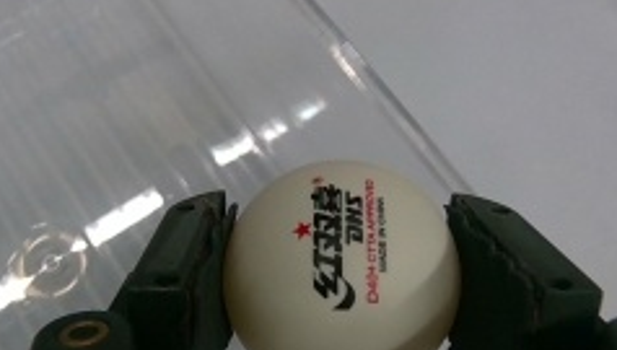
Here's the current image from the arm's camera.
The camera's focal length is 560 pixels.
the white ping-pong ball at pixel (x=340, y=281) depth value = 2.8 inches.
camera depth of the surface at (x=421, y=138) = 8.0 inches.
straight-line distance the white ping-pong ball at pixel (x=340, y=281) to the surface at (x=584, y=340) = 1.2 inches.
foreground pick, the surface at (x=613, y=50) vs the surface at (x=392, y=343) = The surface at (x=392, y=343).
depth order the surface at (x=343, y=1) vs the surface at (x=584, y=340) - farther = The surface at (x=343, y=1).
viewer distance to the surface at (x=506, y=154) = 8.1 inches.
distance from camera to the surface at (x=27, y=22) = 7.8 inches.
